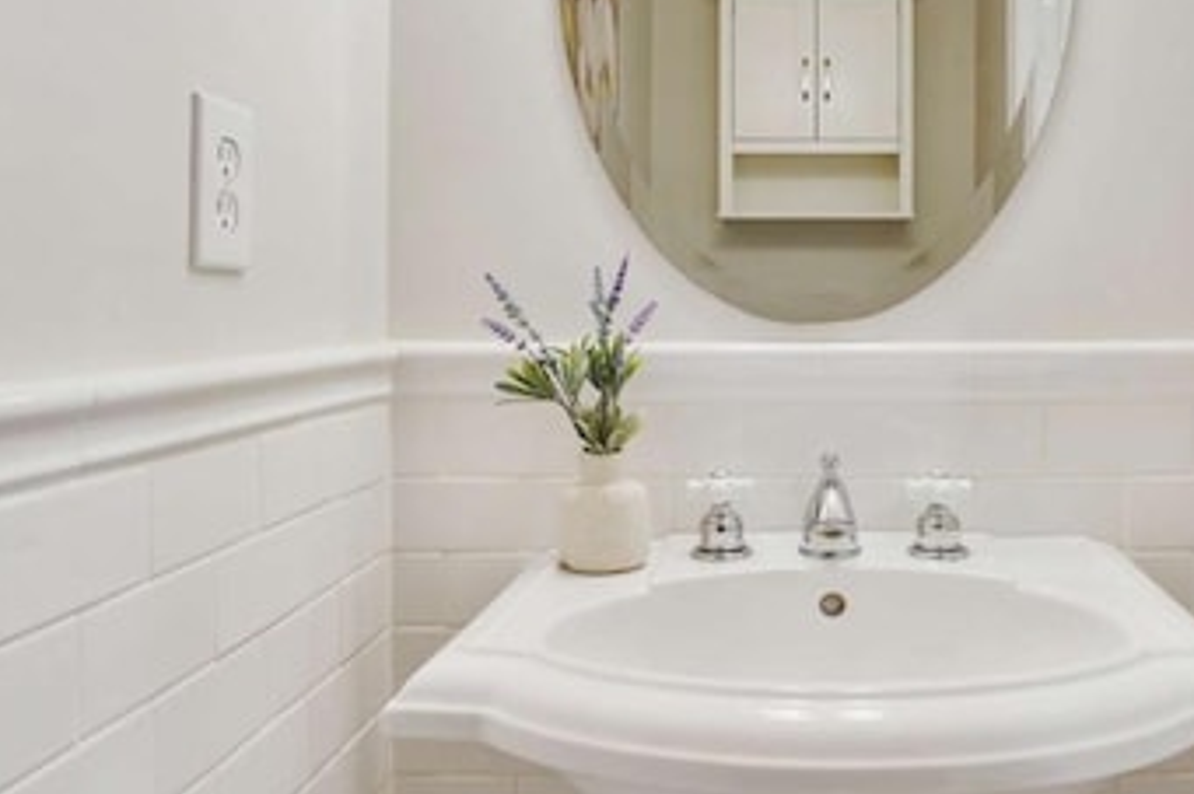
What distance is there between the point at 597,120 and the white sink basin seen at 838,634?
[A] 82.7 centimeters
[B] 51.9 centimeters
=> B
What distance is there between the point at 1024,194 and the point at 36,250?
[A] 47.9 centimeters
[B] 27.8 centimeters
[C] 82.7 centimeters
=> C
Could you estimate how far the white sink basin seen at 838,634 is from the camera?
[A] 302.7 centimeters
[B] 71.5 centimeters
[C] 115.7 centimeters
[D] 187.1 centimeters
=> C
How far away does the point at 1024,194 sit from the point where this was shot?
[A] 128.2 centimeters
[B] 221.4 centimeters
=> A
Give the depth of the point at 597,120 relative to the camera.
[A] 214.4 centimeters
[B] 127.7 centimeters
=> B
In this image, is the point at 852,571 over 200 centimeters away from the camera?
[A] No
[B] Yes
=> A
